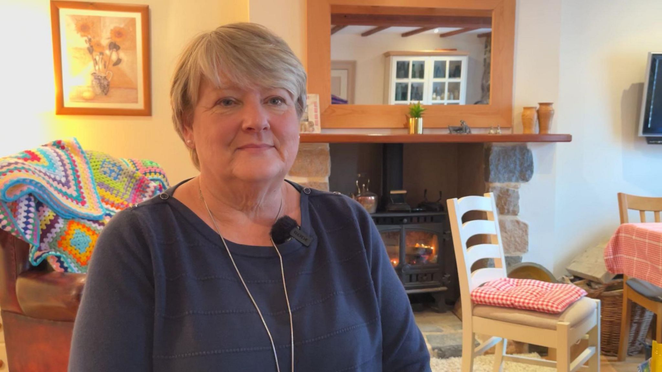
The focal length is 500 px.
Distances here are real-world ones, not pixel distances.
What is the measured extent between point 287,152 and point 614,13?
305cm

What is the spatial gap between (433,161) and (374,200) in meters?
0.61

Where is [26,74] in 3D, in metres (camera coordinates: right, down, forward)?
(-1.69, -0.62, 2.75)

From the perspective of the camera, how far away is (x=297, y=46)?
2.72 metres

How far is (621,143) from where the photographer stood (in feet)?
10.5

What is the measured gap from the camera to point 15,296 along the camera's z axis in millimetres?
1660

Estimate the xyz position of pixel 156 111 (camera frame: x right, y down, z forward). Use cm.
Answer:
(-101, -43, 288)

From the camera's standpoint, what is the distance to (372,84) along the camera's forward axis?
114 inches

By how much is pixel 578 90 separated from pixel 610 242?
127cm

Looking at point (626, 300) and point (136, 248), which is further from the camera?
point (626, 300)

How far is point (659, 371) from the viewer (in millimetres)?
1319

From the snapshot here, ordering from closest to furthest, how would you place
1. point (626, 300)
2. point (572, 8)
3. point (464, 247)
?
point (464, 247) < point (626, 300) < point (572, 8)

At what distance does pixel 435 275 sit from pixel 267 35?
228 cm

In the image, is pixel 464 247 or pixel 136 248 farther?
pixel 464 247

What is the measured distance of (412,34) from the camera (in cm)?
294

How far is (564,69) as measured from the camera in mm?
3121

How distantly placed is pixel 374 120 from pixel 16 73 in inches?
79.0

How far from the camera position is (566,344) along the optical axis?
1.69 metres

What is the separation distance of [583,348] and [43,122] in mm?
3066

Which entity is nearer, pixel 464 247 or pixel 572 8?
pixel 464 247

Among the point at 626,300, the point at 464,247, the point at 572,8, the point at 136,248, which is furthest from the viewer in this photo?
the point at 572,8

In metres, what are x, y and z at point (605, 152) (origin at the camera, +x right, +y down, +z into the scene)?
(1.77, -0.22, 3.20)

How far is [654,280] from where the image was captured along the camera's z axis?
2016 millimetres
